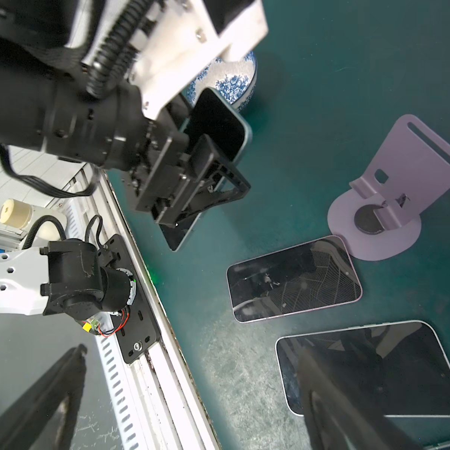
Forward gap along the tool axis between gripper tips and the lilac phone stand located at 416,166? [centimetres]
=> 13.1 centimetres
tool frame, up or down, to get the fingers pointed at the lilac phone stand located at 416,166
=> up
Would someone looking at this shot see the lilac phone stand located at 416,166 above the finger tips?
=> yes
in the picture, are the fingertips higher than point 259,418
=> yes
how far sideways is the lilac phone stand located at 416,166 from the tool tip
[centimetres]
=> right by 18.1 centimetres
